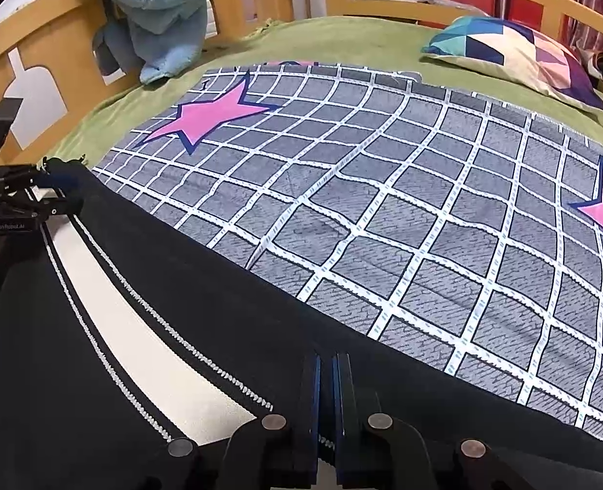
line length the spot at pixel (385, 317) to the spot at pixel (143, 439) (inches) = 5.2
the spot at pixel (385, 317) observed depth (inches) = 5.7
the spot at pixel (295, 245) camera depth (inches) = 7.2
farther from lens, the spot at pixel (145, 241) or the spot at pixel (201, 114) = spot at pixel (201, 114)
the spot at pixel (143, 439) depth (inches) = 3.9
the spot at pixel (371, 155) distance from viewpoint (inches) = 9.1
the spot at pixel (369, 435) distance from lens (inches) = 2.5
